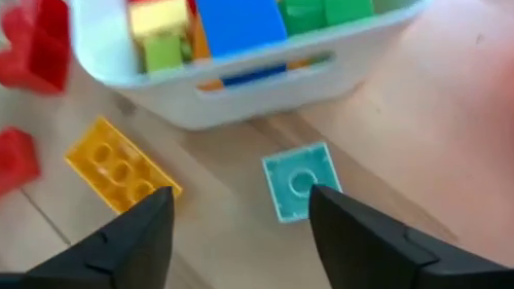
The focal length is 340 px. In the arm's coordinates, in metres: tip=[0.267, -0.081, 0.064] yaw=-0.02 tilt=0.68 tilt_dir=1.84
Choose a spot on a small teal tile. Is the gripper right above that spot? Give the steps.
Small teal tile: at (300, 181)
Going straight down, the gripper lands at: (268, 220)
Gap right in the picture ≈ 0.018 m
Gap up in the picture ≈ 0.016 m
Picture right, in the arm's axes = (cos(yaw), sin(yaw)) = (cos(-0.02), sin(-0.02)) = (1.000, -0.020)
Picture up, in the arm's axes = (-sin(yaw), cos(yaw)) = (0.020, 1.000)
Move = gap right * picture right + gap up * picture up = 0.018 * (1.000, -0.020) + 0.016 * (0.020, 1.000) = (0.018, 0.016) m
New position = tip + move = (0.267, -0.081) + (0.018, 0.016) = (0.285, -0.065) m
Distance to move = sqrt(0.018^2 + 0.016^2) = 0.024 m
Lined up (within 0.02 m)? 0.024 >= 0.02, so no
